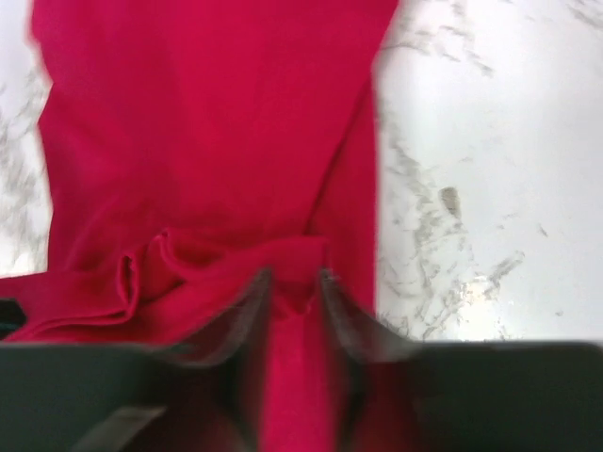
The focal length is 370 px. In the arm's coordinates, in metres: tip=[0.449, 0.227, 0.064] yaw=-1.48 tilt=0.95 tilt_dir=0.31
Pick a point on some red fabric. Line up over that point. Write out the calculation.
Red fabric: at (208, 127)
Spot straight below the gripper: (308, 274)
Error right in the image ~ -0.057 m
Error up in the image ~ 0.077 m
Image right, in the arm's axes = (cos(yaw), sin(yaw)) = (cos(-1.48), sin(-1.48)) = (0.091, -0.996)
Image up, in the arm's axes = (-sin(yaw), cos(yaw)) = (0.996, 0.091)
Move = error right * image right + error up * image up = -0.057 * (0.091, -0.996) + 0.077 * (0.996, 0.091) = (0.072, 0.064) m
New position = tip + move = (0.449, 0.227) + (0.072, 0.064) = (0.521, 0.291) m
Length of the move = sqrt(0.072**2 + 0.064**2) = 0.096 m
Lined up before the move (within 0.02 m)? 0.096 >= 0.02, so no
